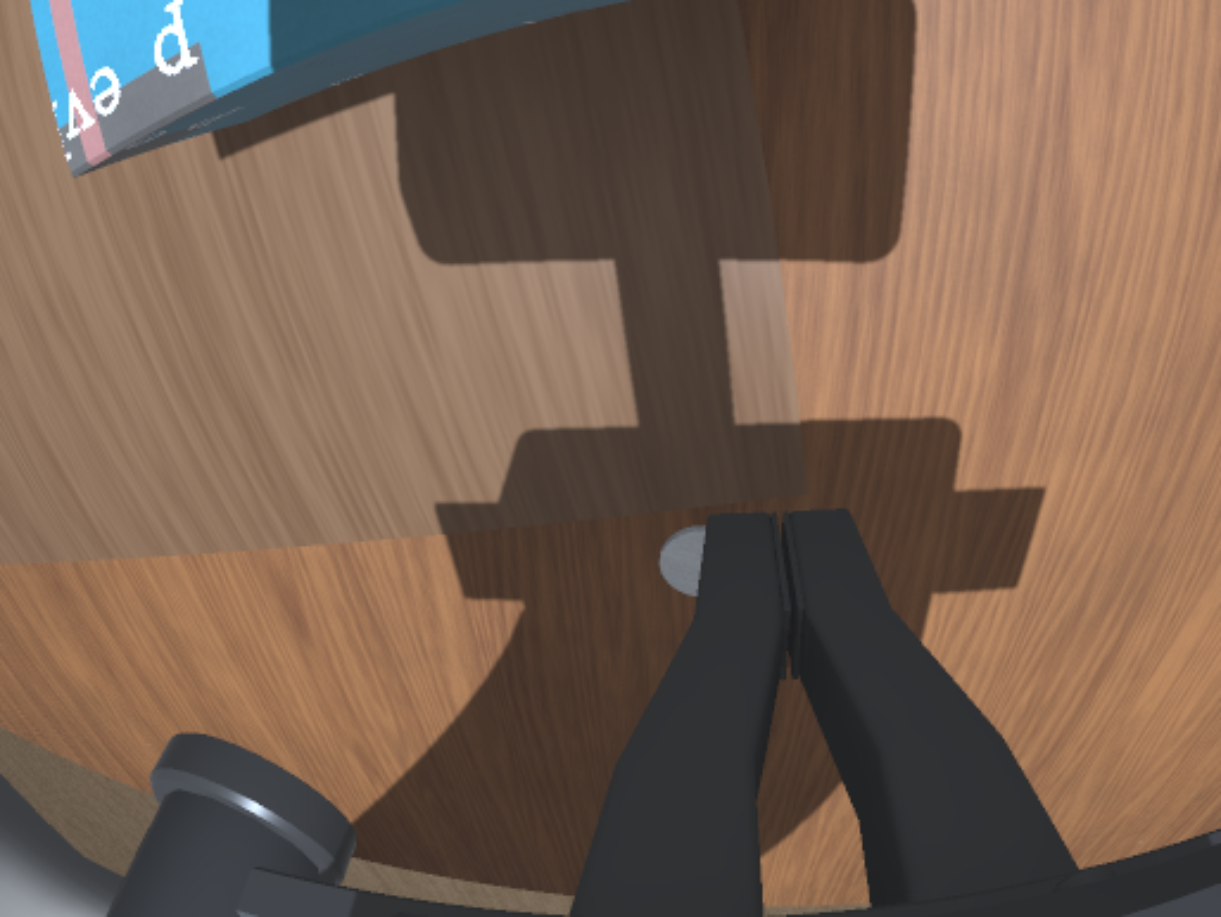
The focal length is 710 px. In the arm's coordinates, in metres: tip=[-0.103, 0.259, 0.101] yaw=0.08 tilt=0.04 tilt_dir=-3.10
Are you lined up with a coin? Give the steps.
Coin: at (682, 559)
Where the gripper would land: (770, 462)
Offset right in the image: about -0.017 m
Offset up in the image: about -0.024 m
Image right, in the arm's axes = (cos(yaw), sin(yaw)) = (cos(0.08), sin(0.08)) = (0.997, 0.080)
Image up, in the arm's axes = (-sin(yaw), cos(yaw)) = (-0.080, 0.997)
Move = offset right * image right + offset up * image up = -0.017 * (0.997, 0.080) + (-0.024) * (-0.080, 0.997) = (-0.015, -0.025) m
Goal = tip + move = (-0.103, 0.259) + (-0.015, -0.025) = (-0.118, 0.234) m
Distance to move = sqrt((-0.015)^2 + (-0.025)^2) = 0.029 m
Lined up (within 0.02 m)? 0.029 >= 0.02, so no
